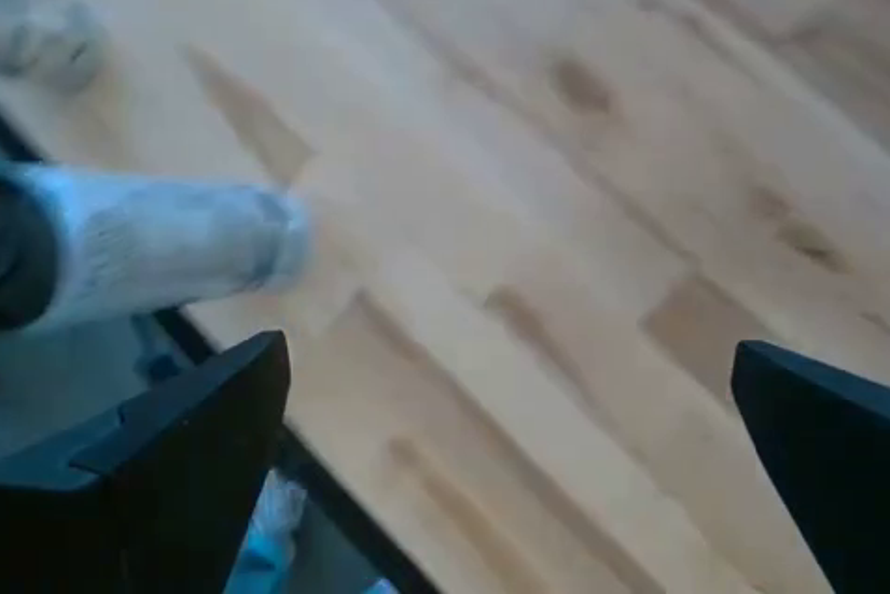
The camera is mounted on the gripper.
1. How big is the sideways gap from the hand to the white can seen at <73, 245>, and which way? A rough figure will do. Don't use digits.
left one hundred thirty-nine millimetres
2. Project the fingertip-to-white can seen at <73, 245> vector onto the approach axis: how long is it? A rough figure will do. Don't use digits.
eighty-eight millimetres
